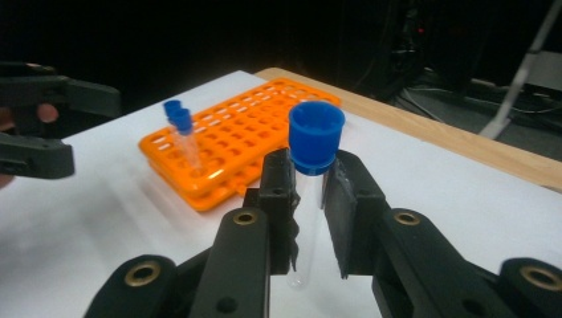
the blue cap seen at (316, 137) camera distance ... 7.1 cm
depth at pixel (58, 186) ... 35.6 cm
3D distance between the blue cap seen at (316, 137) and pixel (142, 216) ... 29.3 cm
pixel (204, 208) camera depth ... 29.3 cm
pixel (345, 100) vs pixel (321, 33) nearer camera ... pixel (345, 100)
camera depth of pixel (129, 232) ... 29.4 cm
